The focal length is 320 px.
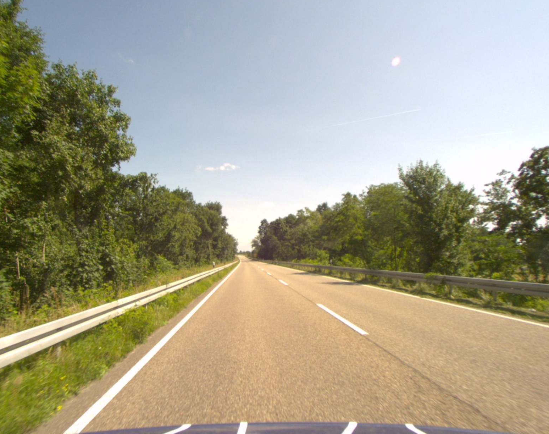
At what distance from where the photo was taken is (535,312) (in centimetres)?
1025

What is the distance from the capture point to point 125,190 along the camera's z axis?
1180 centimetres

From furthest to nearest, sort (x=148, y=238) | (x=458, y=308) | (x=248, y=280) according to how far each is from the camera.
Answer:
(x=148, y=238), (x=248, y=280), (x=458, y=308)

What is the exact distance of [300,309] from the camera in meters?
9.89

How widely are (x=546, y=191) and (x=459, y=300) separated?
20.0 ft

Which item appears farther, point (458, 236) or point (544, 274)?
point (458, 236)

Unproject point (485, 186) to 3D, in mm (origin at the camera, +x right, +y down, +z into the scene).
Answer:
(10603, -1388, 18097)

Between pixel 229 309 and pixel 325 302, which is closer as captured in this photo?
pixel 229 309

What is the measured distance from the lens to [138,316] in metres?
6.62

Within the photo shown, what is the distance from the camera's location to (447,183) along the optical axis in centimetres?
2010

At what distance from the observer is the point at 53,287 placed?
1091 centimetres

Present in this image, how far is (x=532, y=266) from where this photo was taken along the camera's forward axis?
51.4 ft

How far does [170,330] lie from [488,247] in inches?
769

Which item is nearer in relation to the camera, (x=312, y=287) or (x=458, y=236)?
(x=312, y=287)

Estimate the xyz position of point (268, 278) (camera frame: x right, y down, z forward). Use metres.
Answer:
(-0.66, 4.70, 23.85)

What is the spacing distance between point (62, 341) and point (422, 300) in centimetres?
1101

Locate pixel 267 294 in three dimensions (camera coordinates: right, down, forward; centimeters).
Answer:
(-41, 343, 1384)

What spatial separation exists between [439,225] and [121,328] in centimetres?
1752

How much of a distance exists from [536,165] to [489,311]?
8332 millimetres

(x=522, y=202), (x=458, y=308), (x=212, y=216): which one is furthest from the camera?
(x=212, y=216)

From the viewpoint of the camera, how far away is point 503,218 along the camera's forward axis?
46.8ft

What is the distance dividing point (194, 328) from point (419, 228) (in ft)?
64.9

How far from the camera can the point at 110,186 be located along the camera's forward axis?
39.2 ft
